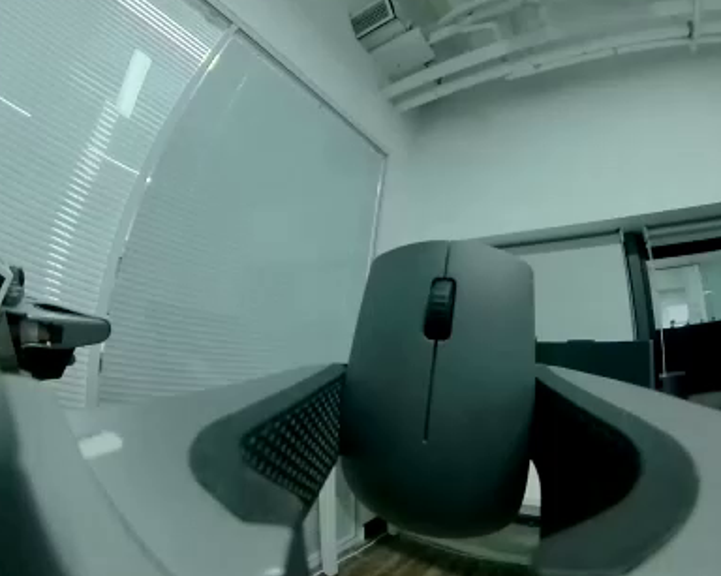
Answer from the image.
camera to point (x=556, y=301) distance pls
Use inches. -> Approximately 49.8 inches.
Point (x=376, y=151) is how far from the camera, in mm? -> Approximately 1707 millimeters.
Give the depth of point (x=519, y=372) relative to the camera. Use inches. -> Approximately 3.6 inches.
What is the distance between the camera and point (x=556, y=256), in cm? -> Approximately 128.9 centimeters.
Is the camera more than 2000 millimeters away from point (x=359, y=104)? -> No.
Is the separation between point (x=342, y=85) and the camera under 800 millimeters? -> No.
